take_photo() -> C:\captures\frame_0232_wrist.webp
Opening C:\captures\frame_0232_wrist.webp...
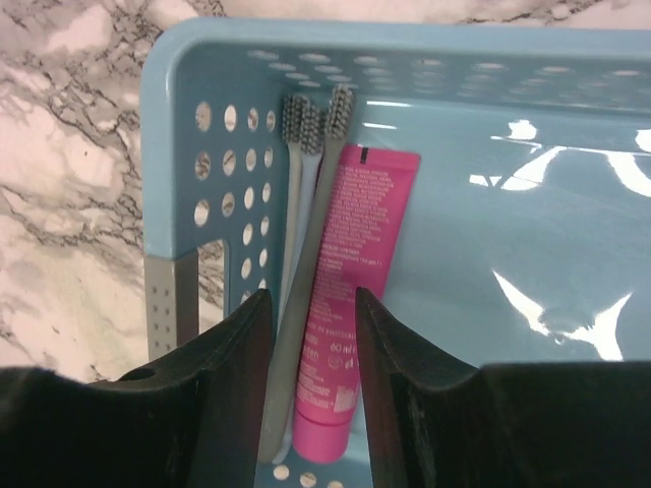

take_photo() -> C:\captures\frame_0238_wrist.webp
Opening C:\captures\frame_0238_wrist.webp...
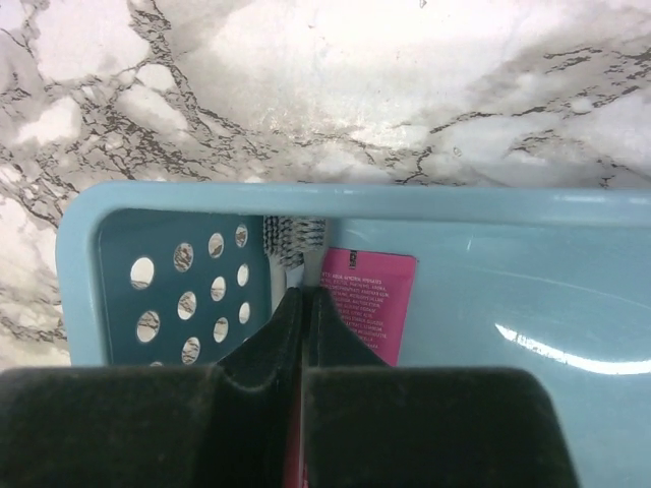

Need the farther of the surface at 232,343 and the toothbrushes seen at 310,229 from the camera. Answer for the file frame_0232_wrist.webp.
the toothbrushes seen at 310,229
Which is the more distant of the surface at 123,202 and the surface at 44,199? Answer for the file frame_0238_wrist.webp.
the surface at 44,199
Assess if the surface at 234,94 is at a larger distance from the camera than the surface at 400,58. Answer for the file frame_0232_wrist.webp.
yes
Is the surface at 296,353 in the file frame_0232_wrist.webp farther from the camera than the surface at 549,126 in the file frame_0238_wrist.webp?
yes
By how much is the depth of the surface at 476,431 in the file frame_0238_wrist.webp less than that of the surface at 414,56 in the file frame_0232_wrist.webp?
6.6 cm
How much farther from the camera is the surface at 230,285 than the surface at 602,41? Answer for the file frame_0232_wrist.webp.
7.2 cm
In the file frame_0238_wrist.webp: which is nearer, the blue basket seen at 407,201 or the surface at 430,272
the blue basket seen at 407,201
